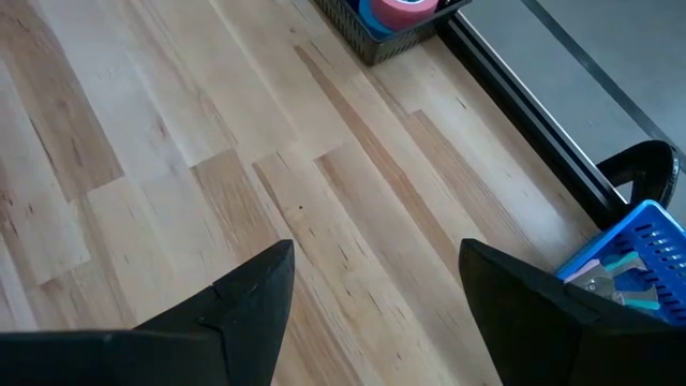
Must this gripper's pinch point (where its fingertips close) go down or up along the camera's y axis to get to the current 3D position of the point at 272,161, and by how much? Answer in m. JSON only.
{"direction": "up", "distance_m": 0.045}

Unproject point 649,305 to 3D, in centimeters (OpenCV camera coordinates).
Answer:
(22.7, 8.5, 26.0)

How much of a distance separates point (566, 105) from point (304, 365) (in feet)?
5.292

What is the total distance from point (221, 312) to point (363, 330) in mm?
211

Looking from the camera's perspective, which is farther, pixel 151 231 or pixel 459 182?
pixel 459 182

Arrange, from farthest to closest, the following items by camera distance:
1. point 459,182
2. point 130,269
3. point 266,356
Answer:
point 459,182 > point 130,269 > point 266,356

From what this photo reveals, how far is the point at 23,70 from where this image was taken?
29.1cm

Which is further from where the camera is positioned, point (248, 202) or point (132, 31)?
point (132, 31)

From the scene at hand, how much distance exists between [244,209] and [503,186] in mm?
223

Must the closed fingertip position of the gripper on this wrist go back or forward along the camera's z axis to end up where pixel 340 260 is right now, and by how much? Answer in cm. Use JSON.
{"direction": "forward", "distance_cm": 16.1}

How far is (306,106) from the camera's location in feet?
1.023

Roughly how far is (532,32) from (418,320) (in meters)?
1.738

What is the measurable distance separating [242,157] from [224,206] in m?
0.044

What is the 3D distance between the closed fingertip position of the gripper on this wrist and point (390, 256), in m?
0.171

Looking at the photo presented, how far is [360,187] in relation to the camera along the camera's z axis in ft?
0.959

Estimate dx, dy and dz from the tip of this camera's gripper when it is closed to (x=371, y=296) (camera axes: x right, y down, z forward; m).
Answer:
(0.006, 0.060, 0.155)

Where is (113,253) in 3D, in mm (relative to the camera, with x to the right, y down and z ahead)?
(-173, 44, 252)

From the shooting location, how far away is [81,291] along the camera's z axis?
241mm

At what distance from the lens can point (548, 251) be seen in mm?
293

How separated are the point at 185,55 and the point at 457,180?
10.64 inches

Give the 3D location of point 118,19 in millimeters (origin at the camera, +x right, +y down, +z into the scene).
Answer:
(-215, -161, 319)

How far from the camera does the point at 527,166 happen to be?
31.8 centimetres

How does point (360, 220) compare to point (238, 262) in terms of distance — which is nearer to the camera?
point (238, 262)

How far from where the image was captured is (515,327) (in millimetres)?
77

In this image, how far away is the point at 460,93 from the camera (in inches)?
13.25

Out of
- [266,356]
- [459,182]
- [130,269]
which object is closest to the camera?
[266,356]

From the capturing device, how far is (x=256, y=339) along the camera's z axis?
73 mm
